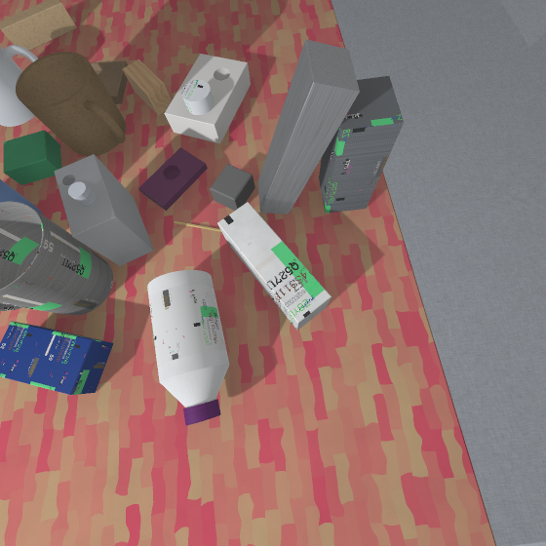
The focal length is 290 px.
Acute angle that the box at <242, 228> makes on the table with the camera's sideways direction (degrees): 52
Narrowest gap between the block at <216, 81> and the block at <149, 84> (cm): 2.2
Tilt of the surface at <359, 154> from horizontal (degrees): 90
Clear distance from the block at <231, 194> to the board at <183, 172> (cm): 3.6
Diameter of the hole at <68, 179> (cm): 1.3
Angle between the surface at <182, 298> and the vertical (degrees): 73
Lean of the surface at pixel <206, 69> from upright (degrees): 90
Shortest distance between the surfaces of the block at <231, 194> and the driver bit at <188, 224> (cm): 2.7
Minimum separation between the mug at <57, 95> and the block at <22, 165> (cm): 1.0
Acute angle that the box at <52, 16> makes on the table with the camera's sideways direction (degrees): 33
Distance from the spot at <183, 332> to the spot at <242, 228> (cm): 11.3
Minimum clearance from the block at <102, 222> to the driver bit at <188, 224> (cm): 3.4
